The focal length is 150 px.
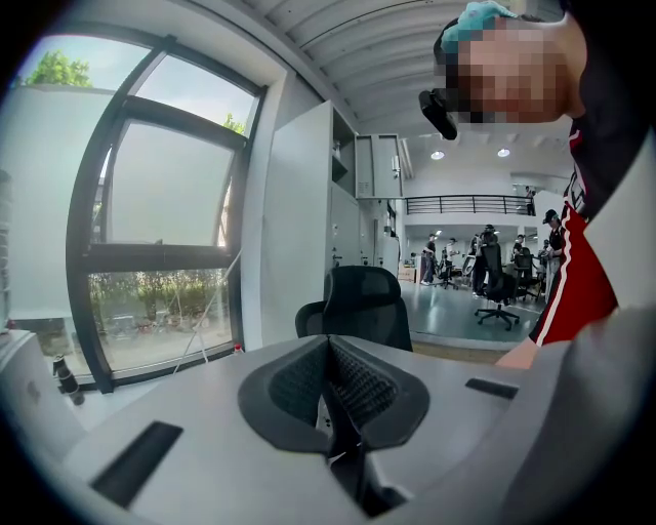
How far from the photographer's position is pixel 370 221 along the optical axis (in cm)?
100.2

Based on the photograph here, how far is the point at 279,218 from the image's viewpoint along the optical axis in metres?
0.714

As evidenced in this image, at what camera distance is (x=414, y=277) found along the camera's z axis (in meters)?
4.737

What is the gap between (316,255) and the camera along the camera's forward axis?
1.942ft

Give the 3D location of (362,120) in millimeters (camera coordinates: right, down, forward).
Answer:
(451, -1892, 1653)

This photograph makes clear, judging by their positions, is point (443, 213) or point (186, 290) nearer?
point (186, 290)

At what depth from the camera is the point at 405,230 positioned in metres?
5.484

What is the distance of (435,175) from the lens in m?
4.672

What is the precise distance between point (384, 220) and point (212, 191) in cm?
140.7

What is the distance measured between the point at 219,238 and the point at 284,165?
71.2 centimetres

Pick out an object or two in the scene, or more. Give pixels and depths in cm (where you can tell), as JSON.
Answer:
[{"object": "window", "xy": [154, 256]}, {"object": "distant black chair", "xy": [364, 303], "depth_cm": 58.6}]

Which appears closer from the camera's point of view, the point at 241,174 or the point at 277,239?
the point at 277,239

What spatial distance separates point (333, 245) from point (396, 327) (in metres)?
0.463

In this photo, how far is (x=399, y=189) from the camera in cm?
75.0

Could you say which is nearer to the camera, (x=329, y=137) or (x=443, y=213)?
(x=329, y=137)

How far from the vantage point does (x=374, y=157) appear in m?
0.773

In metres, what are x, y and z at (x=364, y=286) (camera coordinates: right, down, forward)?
(0.137, 0.102, 0.589)

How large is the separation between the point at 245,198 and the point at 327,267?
2.549ft
